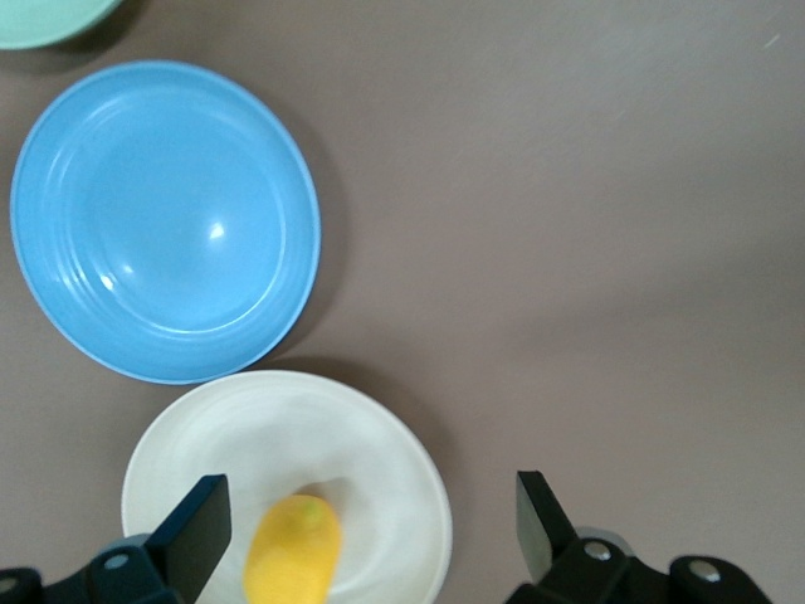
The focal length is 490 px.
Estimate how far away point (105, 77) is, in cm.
28.4
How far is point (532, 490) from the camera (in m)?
0.134
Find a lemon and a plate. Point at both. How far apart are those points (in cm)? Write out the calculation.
Lemon: pixel (292, 559), depth ≈ 29.0 cm
Plate: pixel (166, 227), depth ≈ 31.6 cm
Offset across the image ≈ 22.2 cm
Depth offset = 31.6 - 29.0 = 2.6 cm
Total distance = √(offset across the image² + depth offset²) = √(22.2² + 2.6²) = 22.4 cm
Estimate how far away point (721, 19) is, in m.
0.284
